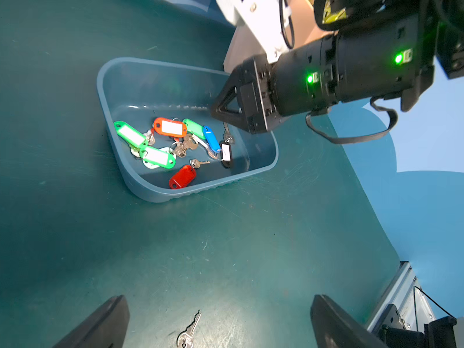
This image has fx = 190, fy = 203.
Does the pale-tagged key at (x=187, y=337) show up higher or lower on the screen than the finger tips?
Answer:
Lower.
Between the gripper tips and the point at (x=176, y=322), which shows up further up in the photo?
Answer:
The gripper tips.
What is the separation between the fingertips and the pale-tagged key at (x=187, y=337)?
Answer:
About 17.0 cm.
